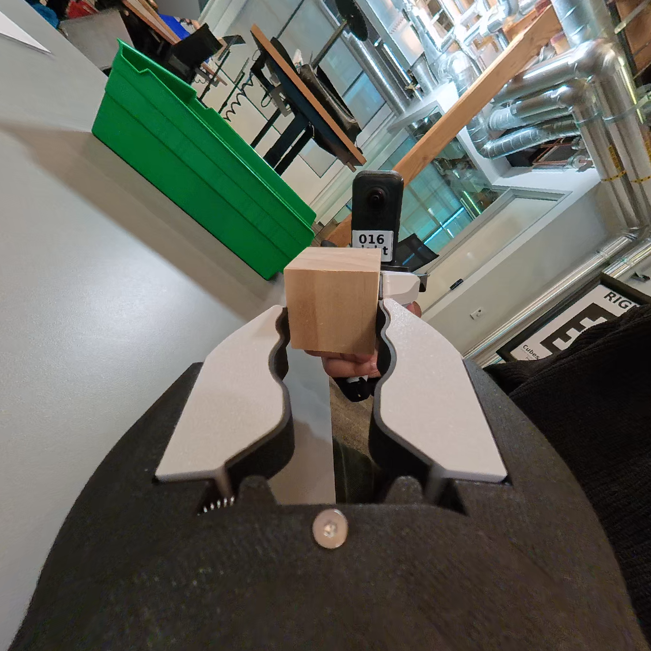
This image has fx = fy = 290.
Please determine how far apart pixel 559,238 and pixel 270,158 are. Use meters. They're about 2.776 meters apart.
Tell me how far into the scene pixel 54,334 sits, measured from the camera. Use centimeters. It's roughly 16.8 centimeters from the lens.
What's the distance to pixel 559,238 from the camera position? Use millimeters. About 2734 millimeters.
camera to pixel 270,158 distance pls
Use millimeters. About 1612 millimeters from the camera.
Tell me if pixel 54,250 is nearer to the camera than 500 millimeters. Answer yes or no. Yes.
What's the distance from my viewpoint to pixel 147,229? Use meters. Its depth is about 0.306 meters.
